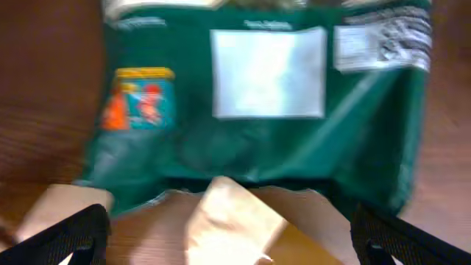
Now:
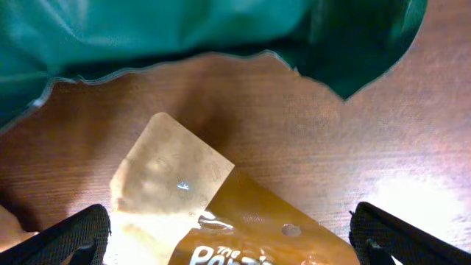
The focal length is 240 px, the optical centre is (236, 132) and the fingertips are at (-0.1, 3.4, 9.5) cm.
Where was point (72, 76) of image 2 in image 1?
[179, 188]
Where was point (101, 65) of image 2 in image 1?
[198, 183]
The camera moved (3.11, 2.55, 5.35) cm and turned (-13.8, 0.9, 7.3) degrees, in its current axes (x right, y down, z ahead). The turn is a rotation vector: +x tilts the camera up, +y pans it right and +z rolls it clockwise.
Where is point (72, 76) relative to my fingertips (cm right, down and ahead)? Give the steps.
Same point in image 1: (179, 188)
Lens distortion: small
Without the rotation = (179, 188) rotated by (13.8, -0.9, -7.3) degrees = (181, 136)
Shift in x = 181 − 72 = 109 px
Pixels from centre = 181 − 236 = -55 px
Depth = (focal length × move right − pixels from centre × move ahead) / shift = (240 × 3.11 − (-55) × 5.35) / 109 = (746.4 − (-294.25)) / 109 = 1040.65 / 109 = 9.5 cm
Right of the camera = (x − centre x) × depth / focal length = (72 − 236) × 9.5 / 240 = -6.5 cm
Down from the camera = (y − centre y) × depth / focal length = (76 − 132) × 9.5 / 240 = -2.2 cm
From the fingertips = (right, down, depth) − fingertips = (-6.5, -2.2, 9.5) − (-0.1, 3.4, 9.5) = (-6.4, -5.6, 0.0) cm
Is that point where the fingertips would close? no
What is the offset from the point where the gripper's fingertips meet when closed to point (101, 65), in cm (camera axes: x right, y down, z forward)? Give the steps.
Same point in image 1: (198, 183)
Lens distortion: small
Without the rotation = (198, 183) rotated by (13.8, -0.9, -7.3) degrees = (198, 129)
Shift in x = 198 − 101 = 97 px
Pixels from centre = 198 − 236 = -38 px
Depth = (focal length × move right − pixels from centre × move ahead) / shift = (240 × 3.11 − (-38) × 5.35) / 97 = (746.4 − (-203.3)) / 97 = 949.7 / 97 = 9.8 cm
Right of the camera = (x − centre x) × depth / focal length = (101 − 236) × 9.8 / 240 = -5.5 cm
Down from the camera = (y − centre y) × depth / focal length = (65 − 132) × 9.8 / 240 = -2.7 cm
From the fingertips = (right, down, depth) − fingertips = (-5.5, -2.7, 9.8) − (-0.1, 3.4, 9.5) = (-5.4, -6.1, 0.3) cm
Is that point where the fingertips would close? no
